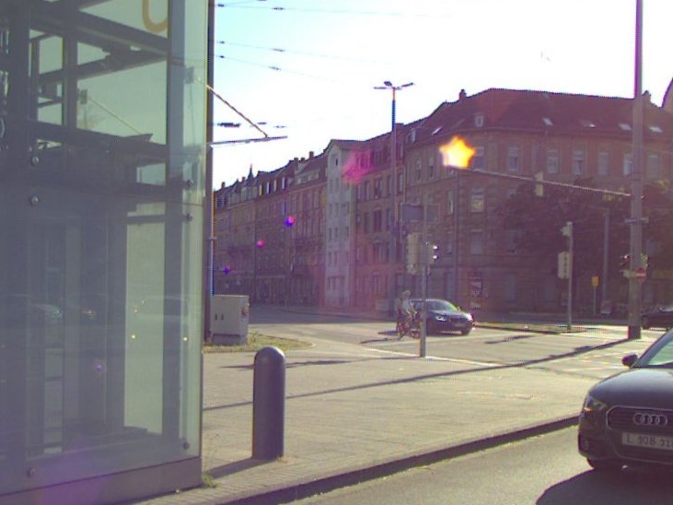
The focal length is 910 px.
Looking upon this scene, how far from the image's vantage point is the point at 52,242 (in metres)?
5.69

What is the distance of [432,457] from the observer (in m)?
9.04

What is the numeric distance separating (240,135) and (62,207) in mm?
2025

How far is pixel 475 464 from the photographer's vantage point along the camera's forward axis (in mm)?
8758

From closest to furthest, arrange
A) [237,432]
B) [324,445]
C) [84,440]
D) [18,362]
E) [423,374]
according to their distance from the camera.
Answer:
[18,362] → [84,440] → [324,445] → [237,432] → [423,374]

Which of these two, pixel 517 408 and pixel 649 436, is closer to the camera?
pixel 649 436

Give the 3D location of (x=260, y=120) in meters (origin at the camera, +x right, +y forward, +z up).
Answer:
(-0.67, 7.91, 1.09)

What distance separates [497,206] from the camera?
83.2 meters

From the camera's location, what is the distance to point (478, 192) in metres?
84.0

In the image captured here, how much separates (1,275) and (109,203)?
105cm

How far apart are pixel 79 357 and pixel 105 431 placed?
22.5 inches

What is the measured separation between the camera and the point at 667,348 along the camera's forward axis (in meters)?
9.58

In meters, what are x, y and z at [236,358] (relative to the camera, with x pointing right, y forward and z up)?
(-2.23, 20.22, -2.24)

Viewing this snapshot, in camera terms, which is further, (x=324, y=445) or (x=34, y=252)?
(x=324, y=445)

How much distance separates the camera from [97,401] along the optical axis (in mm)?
6002

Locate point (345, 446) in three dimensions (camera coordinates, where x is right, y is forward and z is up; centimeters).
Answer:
(8, 897, -181)

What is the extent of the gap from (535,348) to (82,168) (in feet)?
81.7

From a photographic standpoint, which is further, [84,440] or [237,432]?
[237,432]

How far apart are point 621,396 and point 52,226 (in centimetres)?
526

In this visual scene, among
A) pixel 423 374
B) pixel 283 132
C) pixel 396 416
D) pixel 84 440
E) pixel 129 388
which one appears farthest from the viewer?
pixel 423 374

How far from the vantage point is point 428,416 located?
11529mm

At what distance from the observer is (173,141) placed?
21.9 feet

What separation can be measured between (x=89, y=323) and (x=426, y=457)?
13.9 feet
